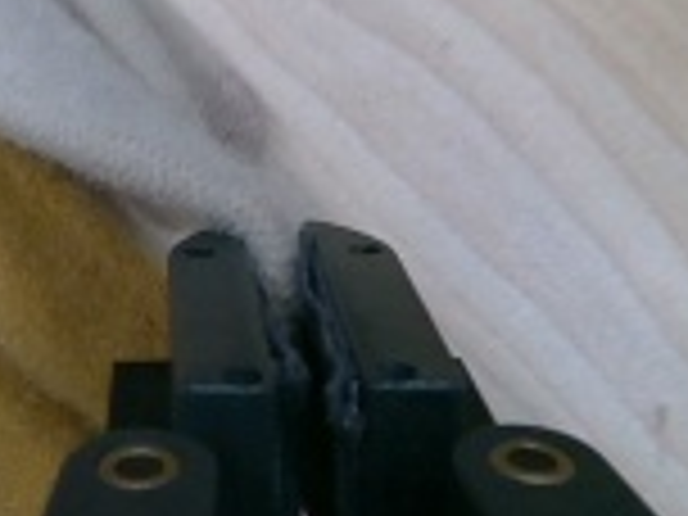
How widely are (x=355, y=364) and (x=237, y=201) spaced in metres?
0.036

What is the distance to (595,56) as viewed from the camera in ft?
0.638

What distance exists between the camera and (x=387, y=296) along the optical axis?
92 millimetres

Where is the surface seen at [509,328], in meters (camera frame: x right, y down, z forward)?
(0.028, 0.012, 0.180)

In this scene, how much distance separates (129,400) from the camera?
0.085m

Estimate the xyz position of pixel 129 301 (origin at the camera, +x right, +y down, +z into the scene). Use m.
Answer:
(-0.029, 0.006, 0.131)

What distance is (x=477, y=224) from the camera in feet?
0.601

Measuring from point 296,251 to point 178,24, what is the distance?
0.288 ft

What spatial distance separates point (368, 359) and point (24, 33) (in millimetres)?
71

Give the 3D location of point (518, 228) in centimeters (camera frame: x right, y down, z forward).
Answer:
(3.0, -0.5, 18.5)

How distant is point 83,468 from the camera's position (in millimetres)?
68

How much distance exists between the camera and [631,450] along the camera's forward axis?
180 millimetres

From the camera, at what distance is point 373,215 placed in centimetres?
18.0

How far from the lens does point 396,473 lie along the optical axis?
0.078 metres

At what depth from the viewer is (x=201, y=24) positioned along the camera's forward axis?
18.0 cm

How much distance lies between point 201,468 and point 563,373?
121 mm

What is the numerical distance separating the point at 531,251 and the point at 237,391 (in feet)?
0.384
